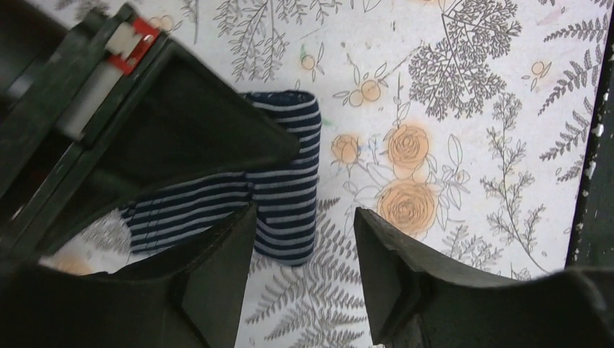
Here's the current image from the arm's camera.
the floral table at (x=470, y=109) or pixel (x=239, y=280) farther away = The floral table at (x=470, y=109)
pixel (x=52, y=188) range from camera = 11 cm
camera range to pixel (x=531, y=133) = 20 cm
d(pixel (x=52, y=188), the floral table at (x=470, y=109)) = 22 cm
